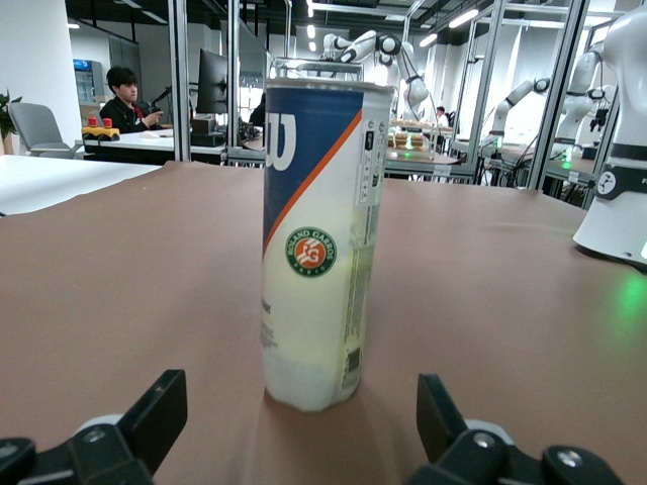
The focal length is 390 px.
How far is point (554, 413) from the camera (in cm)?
28.5
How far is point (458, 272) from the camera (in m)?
0.546
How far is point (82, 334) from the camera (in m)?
0.337
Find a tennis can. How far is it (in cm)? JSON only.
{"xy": [327, 126], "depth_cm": 19.9}
